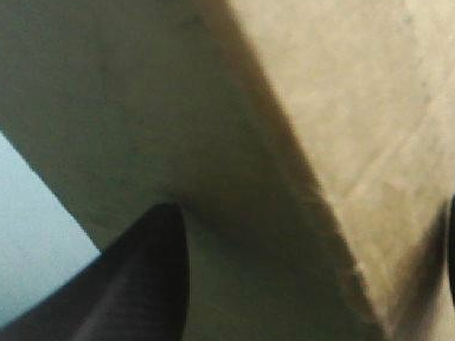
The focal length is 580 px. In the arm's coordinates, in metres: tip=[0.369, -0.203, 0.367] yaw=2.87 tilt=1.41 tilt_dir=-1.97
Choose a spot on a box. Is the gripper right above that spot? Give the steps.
Box: pixel (327, 69)
Where the gripper would land: (318, 240)
Offset right in the picture ≈ -0.027 m
Offset up in the picture ≈ -0.008 m (measured parallel to the ground, though from here the point appears above the landing spot)
Picture right, in the arm's axes = (cos(yaw), sin(yaw)) = (cos(2.87), sin(2.87)) = (-0.963, 0.268)
Picture up, in the arm's axes = (-sin(yaw), cos(yaw)) = (-0.268, -0.963)
Move = offset right × picture right + offset up × picture up = -0.027 × (-0.963, 0.268) + (-0.008) × (-0.268, -0.963) = (0.028, 0.000) m
New position = tip + move = (0.369, -0.203) + (0.028, 0.000) = (0.397, -0.203) m
Distance to move = √(0.028² + 0.000²) = 0.028 m
Lined up (within 0.02 m)? 0.028 ≥ 0.02, so no
